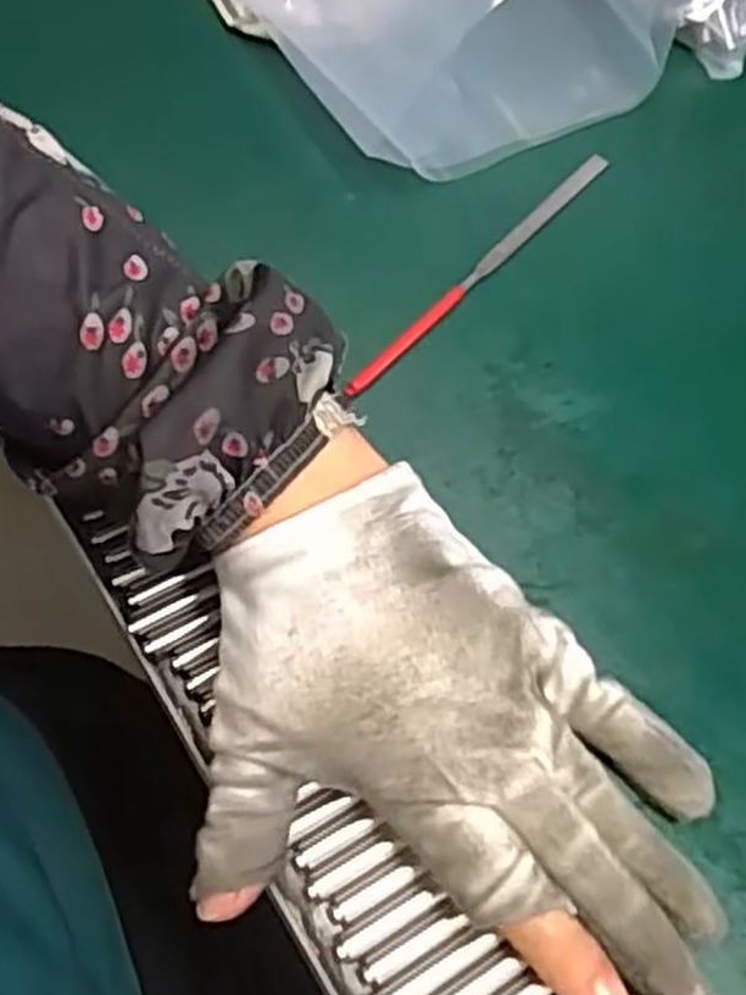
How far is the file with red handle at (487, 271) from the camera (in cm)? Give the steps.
Edges: (345, 399), (603, 158)
Real span ≈ 13.6 cm
Span in the image = √((603 − 345)² + (399 − 158)²) = 353 px
Focal length ≈ 970 px
Distance = focal length × real span ÷ span in the image = 970 × 13.6 ÷ 353 = 37.4 cm
